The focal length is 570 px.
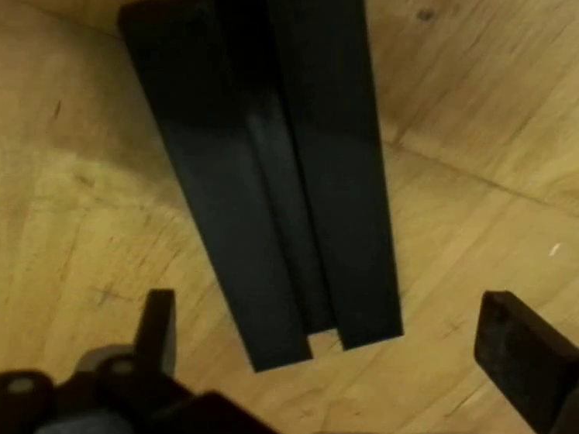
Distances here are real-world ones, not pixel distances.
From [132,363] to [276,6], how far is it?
0.321ft

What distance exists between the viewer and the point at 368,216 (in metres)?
0.197

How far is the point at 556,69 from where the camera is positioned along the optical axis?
0.642ft

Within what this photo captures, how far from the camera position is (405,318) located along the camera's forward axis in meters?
0.255

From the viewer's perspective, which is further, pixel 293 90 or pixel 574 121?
pixel 574 121

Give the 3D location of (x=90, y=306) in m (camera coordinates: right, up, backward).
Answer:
(-0.079, -0.035, -0.217)

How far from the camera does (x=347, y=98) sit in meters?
0.171

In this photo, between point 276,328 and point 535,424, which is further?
point 276,328

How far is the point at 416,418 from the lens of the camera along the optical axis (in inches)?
11.88

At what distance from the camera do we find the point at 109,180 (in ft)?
0.611

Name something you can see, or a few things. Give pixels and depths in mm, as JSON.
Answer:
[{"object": "bar", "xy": [219, 182], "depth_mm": 176}]

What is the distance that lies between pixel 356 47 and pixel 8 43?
9.8 centimetres

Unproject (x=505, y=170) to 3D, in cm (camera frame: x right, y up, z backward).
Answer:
(7.7, 1.7, -21.7)

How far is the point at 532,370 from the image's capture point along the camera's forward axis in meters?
0.141

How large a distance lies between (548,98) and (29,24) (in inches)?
6.50

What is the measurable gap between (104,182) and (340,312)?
10.0cm

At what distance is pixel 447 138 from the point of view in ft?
0.667
